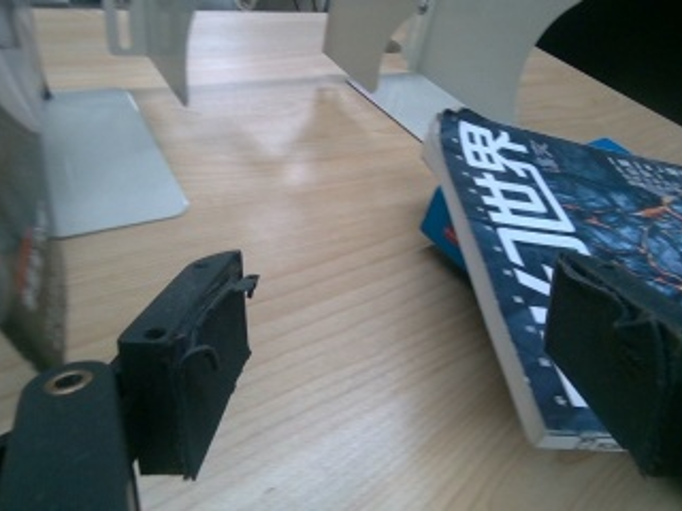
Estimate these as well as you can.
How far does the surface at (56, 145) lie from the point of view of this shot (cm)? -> Roughly 25.5 centimetres from the viewpoint.
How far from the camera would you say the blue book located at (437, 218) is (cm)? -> About 23.0 centimetres.
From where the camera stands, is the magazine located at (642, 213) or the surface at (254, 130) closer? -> It looks like the magazine located at (642, 213) is nearer.
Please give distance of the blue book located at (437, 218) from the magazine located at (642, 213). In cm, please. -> approx 10.3 centimetres
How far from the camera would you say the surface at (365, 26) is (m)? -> Roughly 0.326 metres.
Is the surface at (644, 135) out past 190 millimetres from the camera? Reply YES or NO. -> YES.
